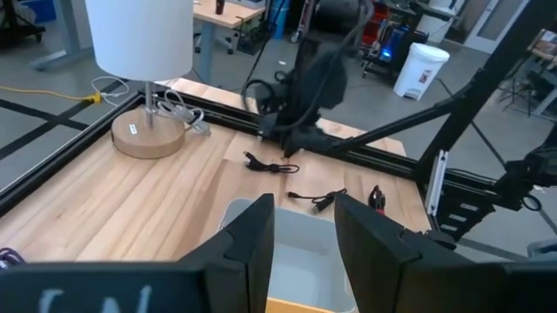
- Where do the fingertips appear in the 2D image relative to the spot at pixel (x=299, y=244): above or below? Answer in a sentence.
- In the 2D image, the fingertips are above the spot at pixel (x=299, y=244).
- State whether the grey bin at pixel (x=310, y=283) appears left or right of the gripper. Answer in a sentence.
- Relative to the gripper, the grey bin at pixel (x=310, y=283) is on the right.
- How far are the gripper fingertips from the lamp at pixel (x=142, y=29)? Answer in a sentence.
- Right now, the lamp at pixel (x=142, y=29) is 42.6 centimetres from the gripper tips.
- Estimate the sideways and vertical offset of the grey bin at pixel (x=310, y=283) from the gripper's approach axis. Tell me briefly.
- Go 3.5 centimetres right and 27.6 centimetres down.
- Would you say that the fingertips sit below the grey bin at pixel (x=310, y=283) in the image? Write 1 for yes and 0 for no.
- 0.
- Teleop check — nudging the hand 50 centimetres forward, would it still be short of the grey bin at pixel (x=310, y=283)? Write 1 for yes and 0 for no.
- 0
